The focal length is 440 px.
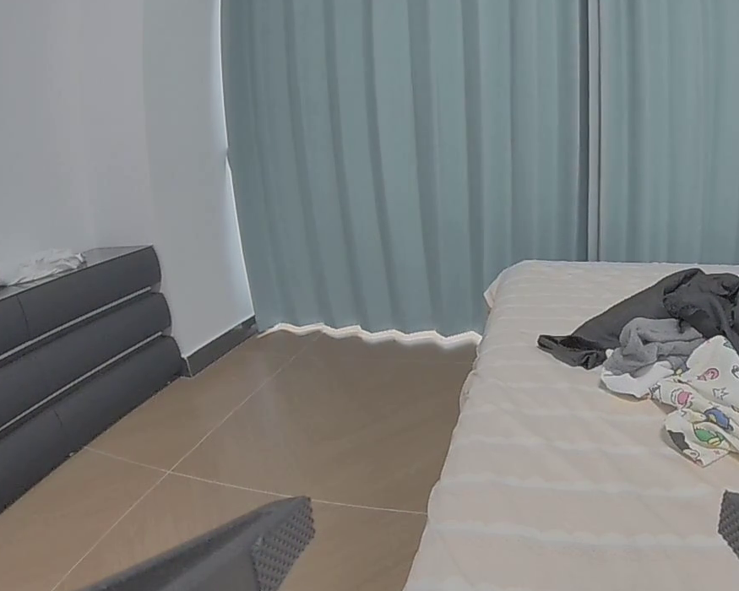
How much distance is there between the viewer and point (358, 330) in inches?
83.71

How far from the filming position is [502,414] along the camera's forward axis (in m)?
0.599

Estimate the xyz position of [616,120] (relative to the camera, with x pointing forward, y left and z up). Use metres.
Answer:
(1.370, -0.879, 0.669)

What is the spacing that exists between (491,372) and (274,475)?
78.0 cm

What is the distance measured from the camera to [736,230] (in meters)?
1.291

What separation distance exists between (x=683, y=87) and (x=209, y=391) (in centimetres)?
216.6

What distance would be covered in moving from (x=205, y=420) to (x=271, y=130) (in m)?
1.217

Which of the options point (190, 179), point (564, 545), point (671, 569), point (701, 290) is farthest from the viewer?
point (190, 179)

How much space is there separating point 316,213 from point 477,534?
67.86 inches

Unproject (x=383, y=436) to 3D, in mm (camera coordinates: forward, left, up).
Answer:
(1315, -30, -424)

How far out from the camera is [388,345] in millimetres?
1951

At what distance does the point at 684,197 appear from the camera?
1.346m

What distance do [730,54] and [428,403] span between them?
67.98 inches

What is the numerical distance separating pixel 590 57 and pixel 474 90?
464 millimetres

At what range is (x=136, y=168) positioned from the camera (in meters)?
1.678

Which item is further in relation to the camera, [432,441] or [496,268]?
[496,268]

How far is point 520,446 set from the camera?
1.720ft

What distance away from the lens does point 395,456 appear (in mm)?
1211

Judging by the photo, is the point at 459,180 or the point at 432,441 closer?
the point at 432,441

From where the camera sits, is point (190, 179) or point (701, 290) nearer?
point (701, 290)

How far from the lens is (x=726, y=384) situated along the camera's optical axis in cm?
45.7

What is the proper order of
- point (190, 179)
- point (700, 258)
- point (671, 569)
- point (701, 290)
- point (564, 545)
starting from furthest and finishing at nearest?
point (190, 179) > point (700, 258) > point (701, 290) > point (564, 545) > point (671, 569)

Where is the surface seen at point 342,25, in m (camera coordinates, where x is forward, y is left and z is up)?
(1.680, 0.169, 1.102)
